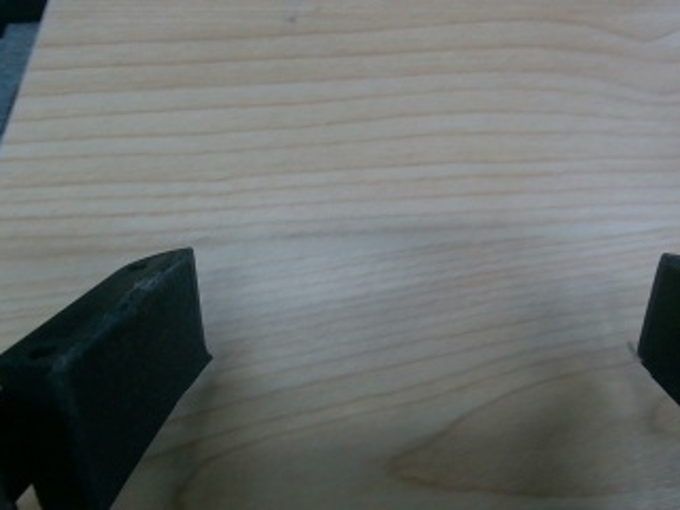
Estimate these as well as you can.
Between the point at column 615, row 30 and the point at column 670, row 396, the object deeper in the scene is the point at column 615, row 30.
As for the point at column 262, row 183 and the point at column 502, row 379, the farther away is the point at column 262, row 183.
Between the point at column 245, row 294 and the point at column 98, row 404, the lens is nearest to the point at column 98, row 404.
